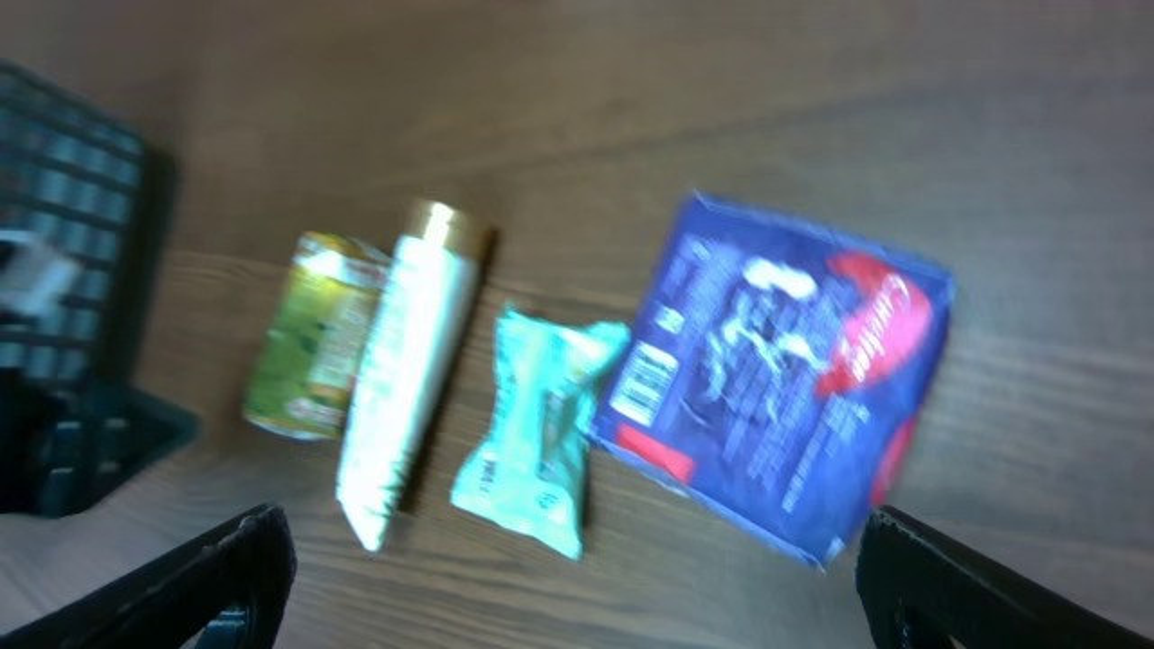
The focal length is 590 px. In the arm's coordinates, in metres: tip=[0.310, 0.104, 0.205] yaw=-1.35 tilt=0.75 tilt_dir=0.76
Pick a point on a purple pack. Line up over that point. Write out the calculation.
Purple pack: at (763, 397)
Where the gripper would land: (742, 478)
Offset right in the image: about 0.010 m
Offset up in the image: about 0.032 m
Image right, in the arm's axes = (cos(yaw), sin(yaw)) = (cos(-1.35), sin(-1.35)) = (0.219, -0.976)
Image up, in the arm's axes = (-sin(yaw), cos(yaw)) = (0.976, 0.219)
Move = offset right * image right + offset up * image up = 0.010 * (0.219, -0.976) + 0.032 * (0.976, 0.219) = (0.033, -0.003) m
Target = tip + move = (0.310, 0.104) + (0.033, -0.003) = (0.343, 0.101) m
Distance to move = sqrt(0.033^2 + (-0.003)^2) = 0.033 m
Already lined up (within 0.02 m)? 0.033 >= 0.02, so no
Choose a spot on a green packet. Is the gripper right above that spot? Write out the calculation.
Green packet: at (518, 485)
Where the gripper would land: (742, 478)
Offset right in the image: about -0.123 m
Offset up in the image: about -0.009 m
Image right, in the arm's axes = (cos(yaw), sin(yaw)) = (cos(-1.35), sin(-1.35)) = (0.219, -0.976)
Image up, in the arm's axes = (-sin(yaw), cos(yaw)) = (0.976, 0.219)
Move = offset right * image right + offset up * image up = -0.123 * (0.219, -0.976) + (-0.009) * (0.976, 0.219) = (-0.036, 0.118) m
Target = tip + move = (0.310, 0.104) + (-0.036, 0.118) = (0.274, 0.222) m
Distance to move = sqrt((-0.036)^2 + 0.118^2) = 0.123 m
Lined up (within 0.02 m)? 0.123 >= 0.02, so no
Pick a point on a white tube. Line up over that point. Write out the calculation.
White tube: at (435, 273)
Where the gripper would land: (742, 478)
Offset right in the image: about -0.177 m
Offset up in the image: about 0.112 m
Image right, in the arm's axes = (cos(yaw), sin(yaw)) = (cos(-1.35), sin(-1.35)) = (0.219, -0.976)
Image up, in the arm's axes = (-sin(yaw), cos(yaw)) = (0.976, 0.219)
Move = offset right * image right + offset up * image up = -0.177 * (0.219, -0.976) + 0.112 * (0.976, 0.219) = (0.071, 0.197) m
Target = tip + move = (0.310, 0.104) + (0.071, 0.197) = (0.381, 0.301) m
Distance to move = sqrt(0.071^2 + 0.197^2) = 0.209 m
Already lined up (within 0.02 m)? 0.209 >= 0.02, so no
